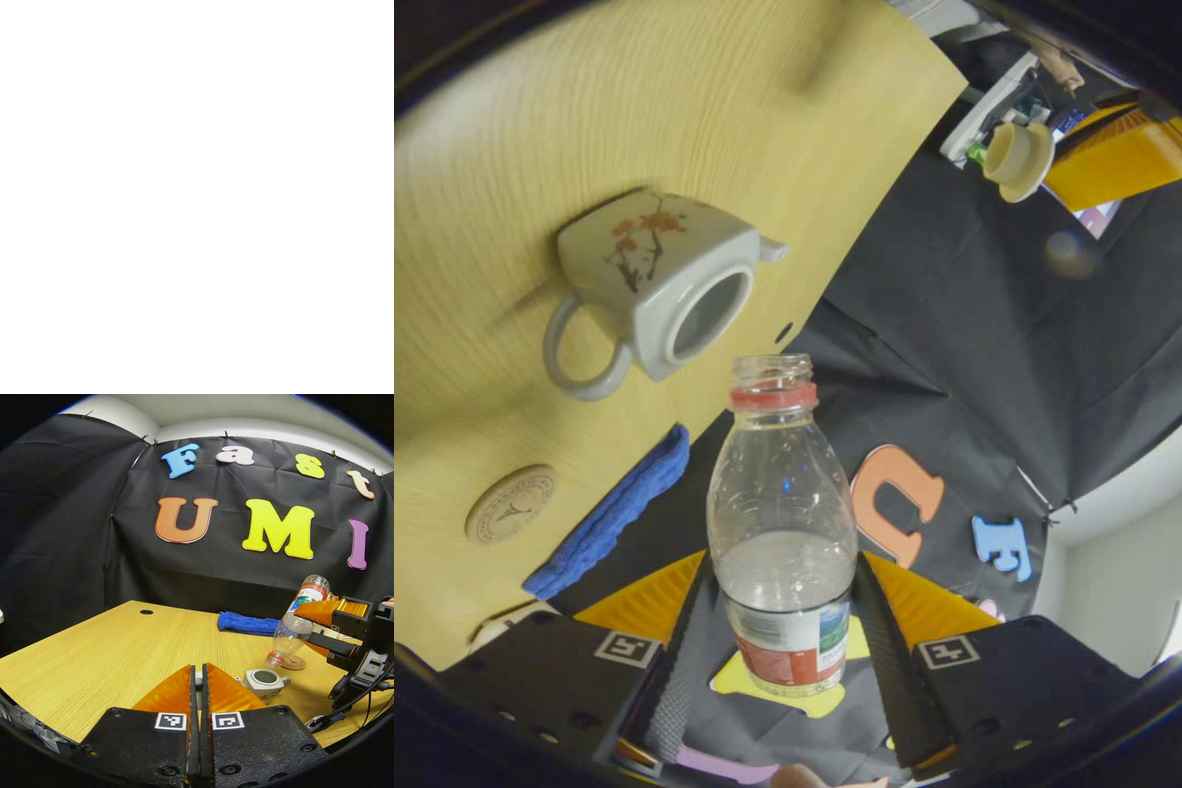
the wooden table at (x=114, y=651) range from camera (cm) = 33
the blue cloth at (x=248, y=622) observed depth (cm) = 61
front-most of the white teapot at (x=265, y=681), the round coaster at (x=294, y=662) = white teapot
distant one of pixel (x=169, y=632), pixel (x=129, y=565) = pixel (x=129, y=565)
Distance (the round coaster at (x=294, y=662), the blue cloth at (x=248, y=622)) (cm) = 27
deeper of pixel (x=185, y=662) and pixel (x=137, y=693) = pixel (x=185, y=662)
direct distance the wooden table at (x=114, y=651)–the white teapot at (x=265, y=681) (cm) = 30
